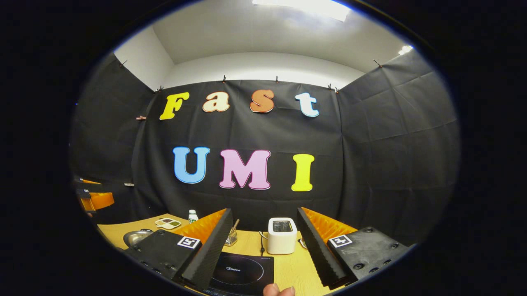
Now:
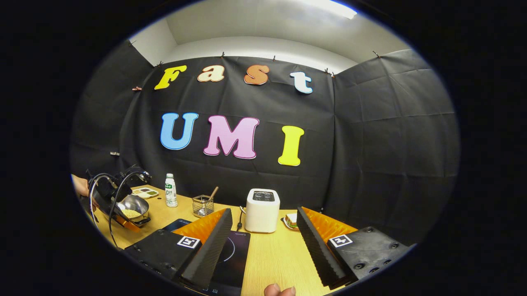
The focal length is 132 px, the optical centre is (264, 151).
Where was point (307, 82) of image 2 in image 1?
[312, 103]
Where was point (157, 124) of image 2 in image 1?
[169, 158]
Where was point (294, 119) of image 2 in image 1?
[304, 146]
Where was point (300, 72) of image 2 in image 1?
[305, 94]
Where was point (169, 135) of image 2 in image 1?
[182, 169]
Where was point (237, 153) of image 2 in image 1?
[252, 185]
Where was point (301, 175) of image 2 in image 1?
[313, 198]
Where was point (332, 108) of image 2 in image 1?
[339, 128]
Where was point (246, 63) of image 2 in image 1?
[250, 88]
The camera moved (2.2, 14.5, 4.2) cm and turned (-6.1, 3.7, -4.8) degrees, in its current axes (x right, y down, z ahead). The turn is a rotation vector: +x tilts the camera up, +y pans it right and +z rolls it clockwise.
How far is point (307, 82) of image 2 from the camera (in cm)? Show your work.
Same point in image 1: (312, 103)
Lens distortion: too large to triangulate
Estimated depth: about 100.3 cm
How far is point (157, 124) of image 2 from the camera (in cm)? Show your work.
Same point in image 1: (169, 158)
Lens distortion: too large to triangulate
Estimated depth: about 76.7 cm
